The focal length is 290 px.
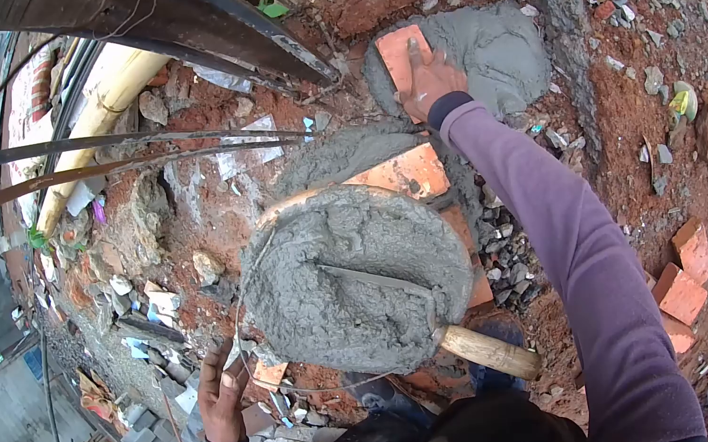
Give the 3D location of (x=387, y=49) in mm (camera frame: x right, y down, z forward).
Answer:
(52, -280, 415)

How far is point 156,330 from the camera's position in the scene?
76.9cm

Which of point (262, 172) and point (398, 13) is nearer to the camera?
point (398, 13)

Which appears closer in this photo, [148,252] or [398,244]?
[398,244]

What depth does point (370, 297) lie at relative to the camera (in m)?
0.348

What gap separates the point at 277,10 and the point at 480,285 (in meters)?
0.547

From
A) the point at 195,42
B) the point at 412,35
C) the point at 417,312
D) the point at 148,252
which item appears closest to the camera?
the point at 195,42

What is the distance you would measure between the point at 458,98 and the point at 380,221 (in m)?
0.208

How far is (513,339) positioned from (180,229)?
0.831 meters

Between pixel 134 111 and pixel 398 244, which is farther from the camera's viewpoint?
pixel 134 111

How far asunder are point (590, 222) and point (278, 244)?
32.3 cm

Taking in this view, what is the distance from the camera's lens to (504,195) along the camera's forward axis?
29.2cm

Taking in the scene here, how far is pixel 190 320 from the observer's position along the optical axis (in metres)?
0.776

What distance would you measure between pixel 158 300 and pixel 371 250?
0.806m

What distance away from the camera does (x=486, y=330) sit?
0.414 metres

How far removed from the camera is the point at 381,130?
472 millimetres

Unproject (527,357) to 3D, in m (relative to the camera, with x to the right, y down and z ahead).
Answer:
(0.178, 0.145, 0.239)

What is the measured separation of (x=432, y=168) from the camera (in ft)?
1.319

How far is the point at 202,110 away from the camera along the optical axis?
54.7 centimetres

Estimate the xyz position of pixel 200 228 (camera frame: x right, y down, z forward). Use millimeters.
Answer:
(-407, 22, 696)

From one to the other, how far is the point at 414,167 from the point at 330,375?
0.570 meters

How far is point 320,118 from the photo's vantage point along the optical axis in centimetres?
53.9

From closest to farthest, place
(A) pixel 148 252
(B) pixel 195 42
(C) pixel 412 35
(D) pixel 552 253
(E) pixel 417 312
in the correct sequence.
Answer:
(B) pixel 195 42, (D) pixel 552 253, (E) pixel 417 312, (C) pixel 412 35, (A) pixel 148 252
